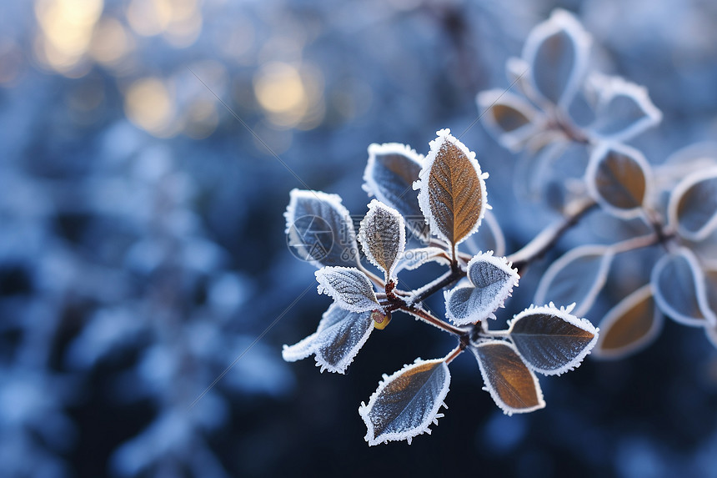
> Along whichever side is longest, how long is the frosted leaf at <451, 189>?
27 millimeters
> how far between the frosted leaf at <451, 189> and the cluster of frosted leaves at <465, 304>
28 millimeters
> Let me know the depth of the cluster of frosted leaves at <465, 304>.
156 millimeters
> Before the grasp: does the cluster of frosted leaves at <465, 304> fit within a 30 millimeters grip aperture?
no
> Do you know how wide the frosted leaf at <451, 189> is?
16 millimeters
